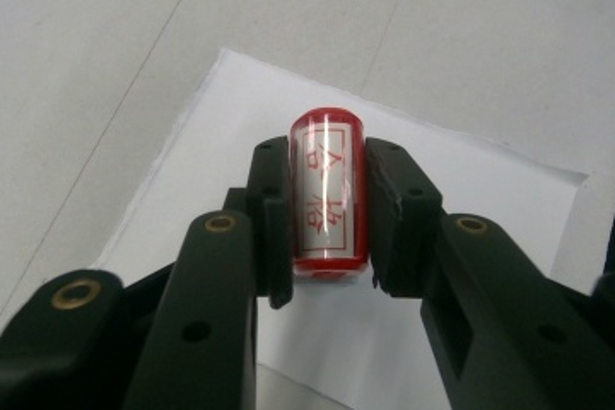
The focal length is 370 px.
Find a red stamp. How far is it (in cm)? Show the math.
Location: (328, 193)
Opposite edges: (325, 108), (331, 277)
Size in pixels = √((331 − 325)² + (277 − 108)²) = 169 px
Real size ≈ 4.8 cm
Depth = focal length × real size ÷ size in pixels = 370 × 4.8 ÷ 169 = 10.5 cm
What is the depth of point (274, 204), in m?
0.08
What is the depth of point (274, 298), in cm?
9.2
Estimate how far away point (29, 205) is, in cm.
14.4
